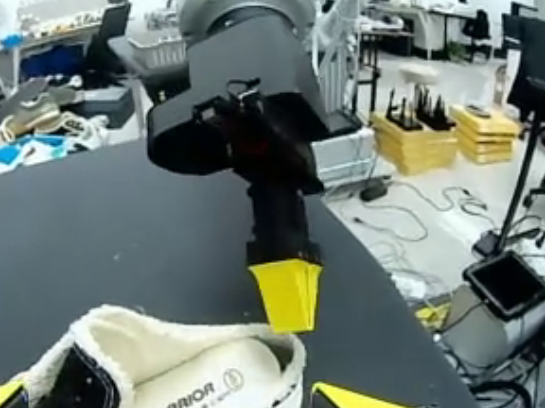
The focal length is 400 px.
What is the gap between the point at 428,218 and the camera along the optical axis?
6.165 ft

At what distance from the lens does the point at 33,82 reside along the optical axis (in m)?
1.191

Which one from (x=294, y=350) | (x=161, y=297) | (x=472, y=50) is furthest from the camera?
(x=472, y=50)

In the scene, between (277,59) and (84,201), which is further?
(84,201)

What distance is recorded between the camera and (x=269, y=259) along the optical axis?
0.621 ft

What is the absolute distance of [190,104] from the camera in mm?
219

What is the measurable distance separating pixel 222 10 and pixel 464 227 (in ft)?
6.238

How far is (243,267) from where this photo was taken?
1.251ft

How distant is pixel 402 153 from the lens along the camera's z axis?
2181 millimetres

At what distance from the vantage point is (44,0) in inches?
138.32

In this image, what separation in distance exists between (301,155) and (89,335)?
0.476 ft

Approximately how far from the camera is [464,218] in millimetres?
1898

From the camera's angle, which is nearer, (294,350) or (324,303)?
(294,350)

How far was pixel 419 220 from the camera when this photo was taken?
186.6cm

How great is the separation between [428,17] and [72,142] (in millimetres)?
5602

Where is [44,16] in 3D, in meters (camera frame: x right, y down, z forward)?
(-2.363, -2.207, 3.583)

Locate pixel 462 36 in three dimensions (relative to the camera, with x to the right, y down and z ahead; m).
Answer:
(3.120, -2.623, 5.411)

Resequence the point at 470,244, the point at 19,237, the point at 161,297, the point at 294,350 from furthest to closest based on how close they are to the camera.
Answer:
the point at 470,244 > the point at 19,237 > the point at 161,297 > the point at 294,350

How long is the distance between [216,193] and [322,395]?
0.411m

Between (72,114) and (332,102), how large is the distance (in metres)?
1.314

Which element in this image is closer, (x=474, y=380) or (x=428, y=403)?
(x=428, y=403)

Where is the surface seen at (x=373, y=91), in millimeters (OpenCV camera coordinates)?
(655, -700, 2392)

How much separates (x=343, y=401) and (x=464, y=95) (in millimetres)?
4520
